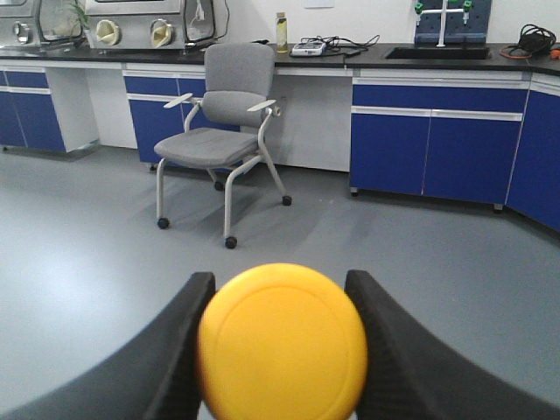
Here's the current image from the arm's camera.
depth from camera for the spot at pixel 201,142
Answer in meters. Around 2.200 meters.
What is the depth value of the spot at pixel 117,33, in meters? That's 2.781 meters.
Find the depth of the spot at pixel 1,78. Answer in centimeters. Maybe 312.2 centimeters.
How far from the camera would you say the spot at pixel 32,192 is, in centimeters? Maybe 279.6 centimeters.
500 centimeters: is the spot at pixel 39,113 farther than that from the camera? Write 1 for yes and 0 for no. 0
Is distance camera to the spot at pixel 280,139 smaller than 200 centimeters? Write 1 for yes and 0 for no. 0
